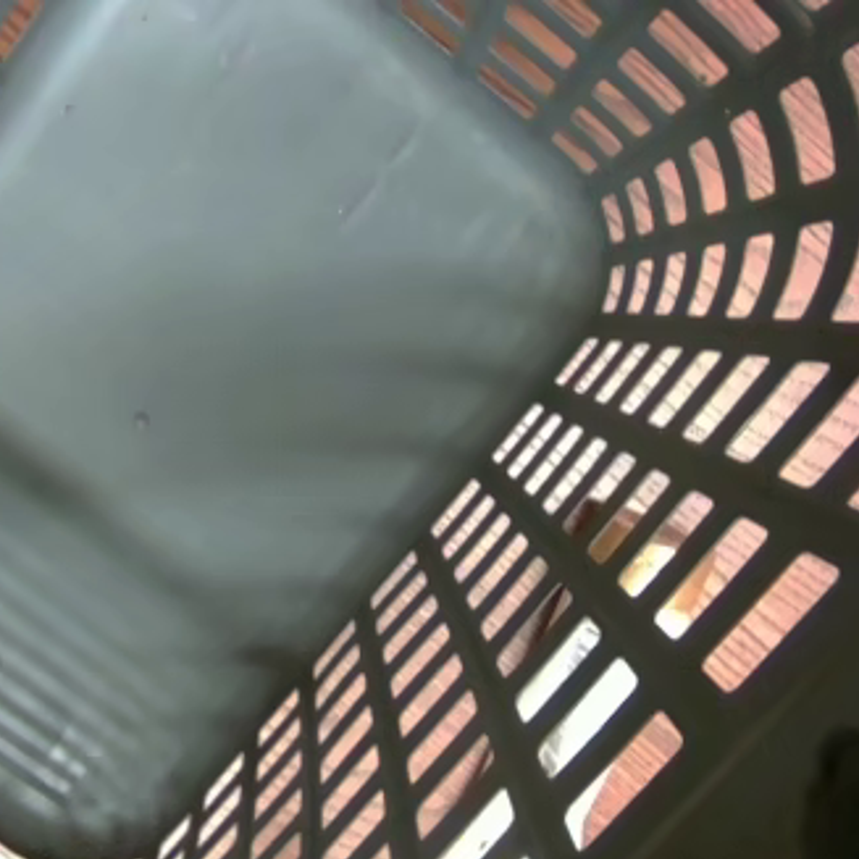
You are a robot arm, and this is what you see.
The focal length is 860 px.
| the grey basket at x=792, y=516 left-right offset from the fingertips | Right: 3 in. |
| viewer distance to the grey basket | 6 in. |
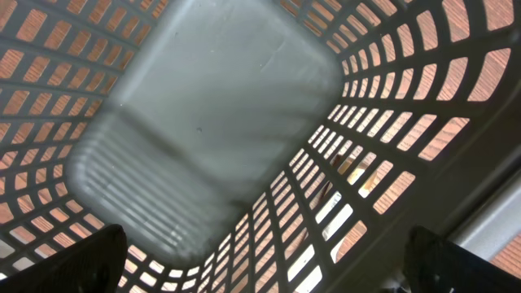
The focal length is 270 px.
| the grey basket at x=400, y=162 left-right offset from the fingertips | Right: 3 in. |
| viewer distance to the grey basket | 6 in. |
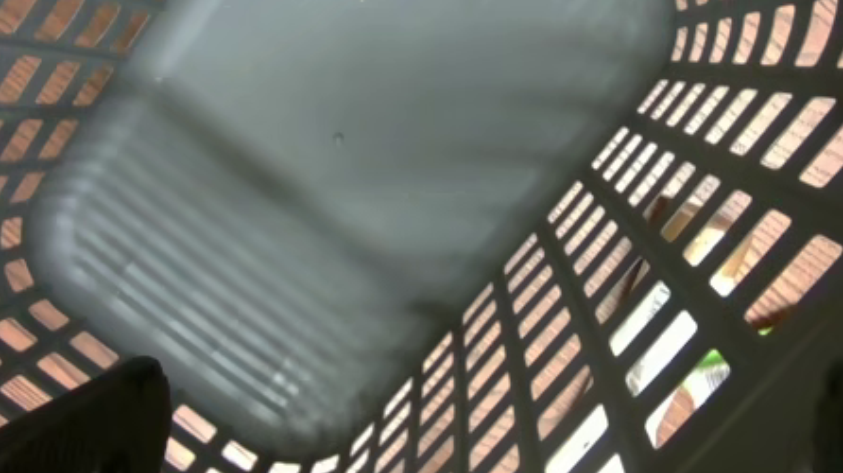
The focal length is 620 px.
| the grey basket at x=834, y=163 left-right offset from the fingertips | Right: 4 in. |
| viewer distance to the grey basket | 6 in. |
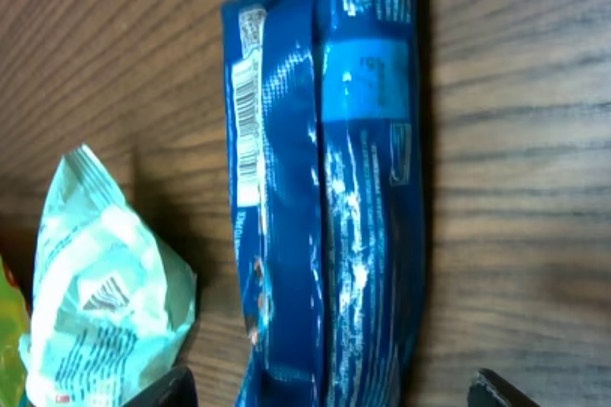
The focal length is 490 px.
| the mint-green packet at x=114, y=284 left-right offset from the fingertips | Left: 3 in. |
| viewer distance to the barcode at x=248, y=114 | 5 in. |
